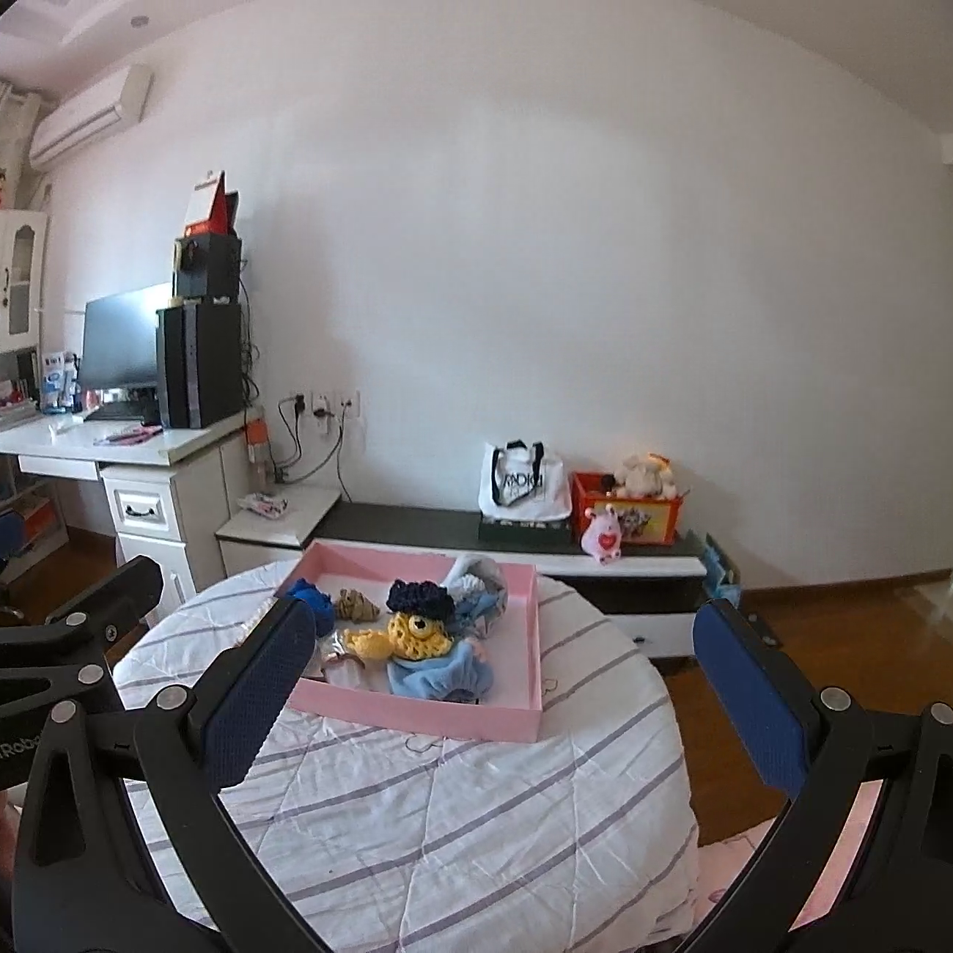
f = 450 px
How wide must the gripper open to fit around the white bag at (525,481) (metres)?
The real-world width of the white bag at (525,481) is close to 0.286 m.

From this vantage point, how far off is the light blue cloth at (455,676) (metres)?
Seen from the camera, the light blue cloth at (455,676) lies at a depth of 0.374 m.

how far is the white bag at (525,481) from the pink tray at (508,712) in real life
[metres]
In the real scene, the pink tray at (508,712) and the white bag at (525,481) are separated by 1.124 m, point to point.

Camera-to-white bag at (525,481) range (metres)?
The depth of the white bag at (525,481) is 1.447 m.

